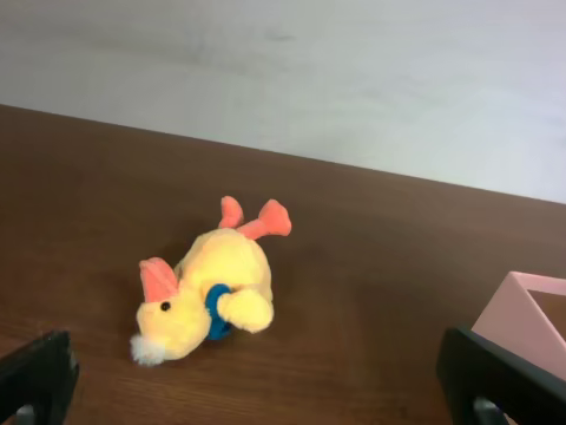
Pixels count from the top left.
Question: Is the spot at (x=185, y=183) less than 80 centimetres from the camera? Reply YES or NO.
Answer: YES

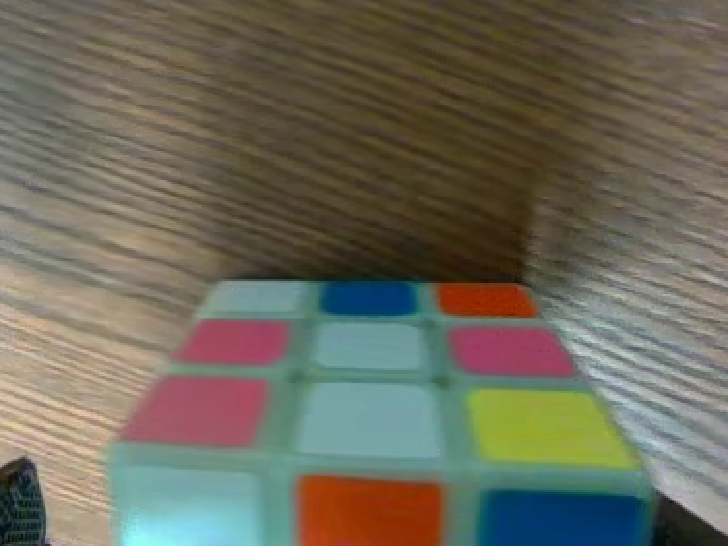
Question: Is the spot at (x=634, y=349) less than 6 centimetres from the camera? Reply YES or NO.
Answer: NO

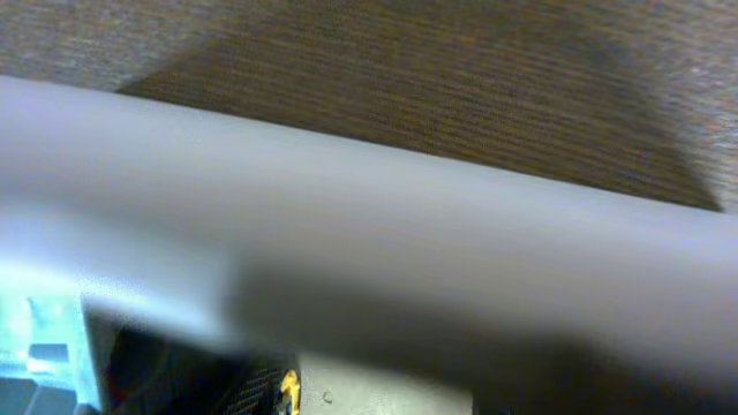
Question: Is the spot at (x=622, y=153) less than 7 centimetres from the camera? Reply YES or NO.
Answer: NO

